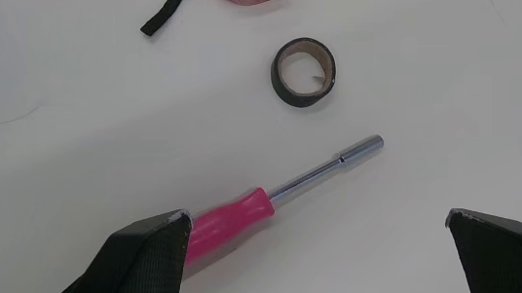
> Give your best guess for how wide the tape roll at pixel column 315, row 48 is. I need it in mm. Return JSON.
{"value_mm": 44}
